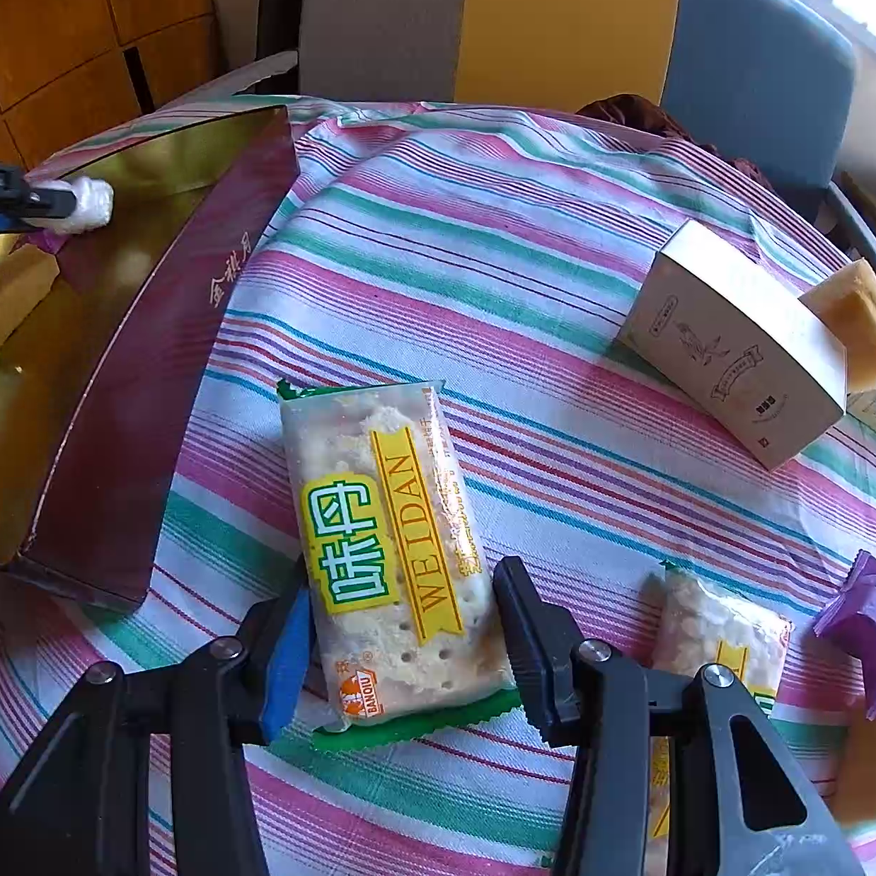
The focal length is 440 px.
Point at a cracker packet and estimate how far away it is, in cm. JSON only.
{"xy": [404, 609], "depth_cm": 9.8}
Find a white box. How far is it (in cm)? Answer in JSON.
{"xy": [711, 318], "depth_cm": 12.8}
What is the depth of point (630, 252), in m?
0.199
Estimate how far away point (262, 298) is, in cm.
17.0
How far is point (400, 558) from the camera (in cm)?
10.3
